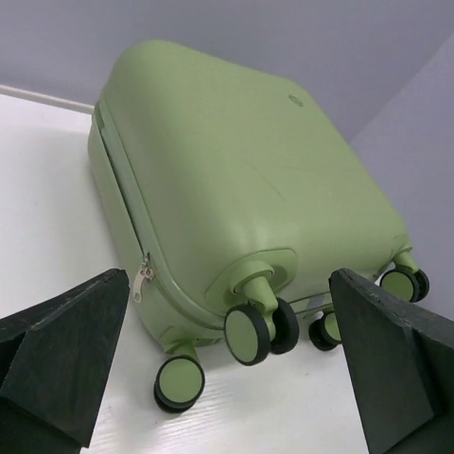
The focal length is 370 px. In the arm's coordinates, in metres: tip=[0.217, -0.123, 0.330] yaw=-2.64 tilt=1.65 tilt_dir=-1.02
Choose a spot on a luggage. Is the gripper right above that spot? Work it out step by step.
Luggage: at (223, 161)
Where the gripper would land: below the image
Gap right in the image ≈ 0.040 m
Gap up in the image ≈ 0.227 m
Image right, in the arm's axes = (cos(yaw), sin(yaw)) = (cos(-2.64), sin(-2.64)) = (-0.877, -0.481)
Image up, in the arm's axes = (-sin(yaw), cos(yaw)) = (0.481, -0.877)
Move = gap right × image right + gap up × image up = 0.040 × (-0.877, -0.481) + 0.227 × (0.481, -0.877) = (0.074, -0.218) m
Goal = tip + move = (0.217, -0.123) + (0.074, -0.218) = (0.291, -0.341) m
Distance to move = √(0.074² + (-0.218)²) = 0.230 m
Lined up (within 0.02 m)? 0.230 ≥ 0.02, so no
